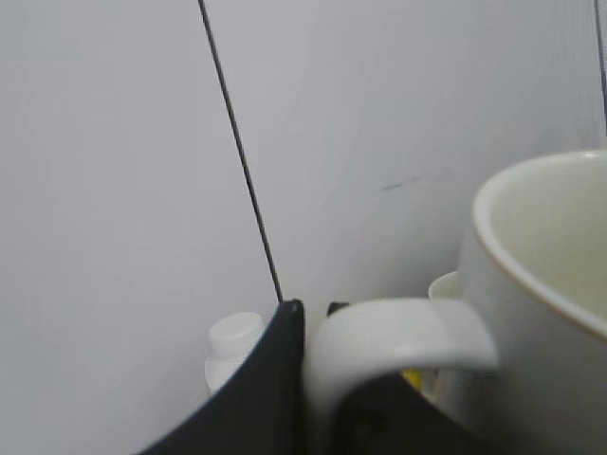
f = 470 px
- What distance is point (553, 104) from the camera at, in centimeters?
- 49.6 centimetres.
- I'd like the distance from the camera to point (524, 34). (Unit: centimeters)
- 47.1 centimetres.
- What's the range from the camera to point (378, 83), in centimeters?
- 42.7 centimetres.
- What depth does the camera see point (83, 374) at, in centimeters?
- 38.3 centimetres.
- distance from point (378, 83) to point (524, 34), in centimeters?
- 16.9 centimetres.
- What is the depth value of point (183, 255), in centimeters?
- 39.3 centimetres.
